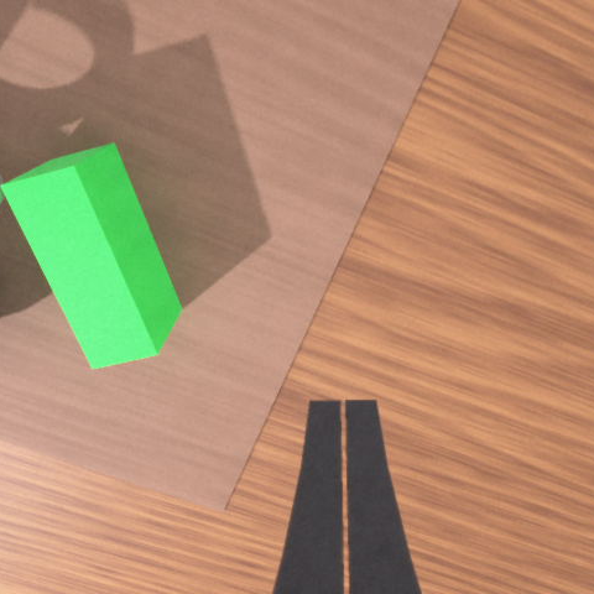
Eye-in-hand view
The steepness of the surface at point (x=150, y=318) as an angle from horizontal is 90°.
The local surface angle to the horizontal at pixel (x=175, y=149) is 0°.
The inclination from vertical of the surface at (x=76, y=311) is 90°.
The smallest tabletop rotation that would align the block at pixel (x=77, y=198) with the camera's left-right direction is 74°.
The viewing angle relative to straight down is 26°.
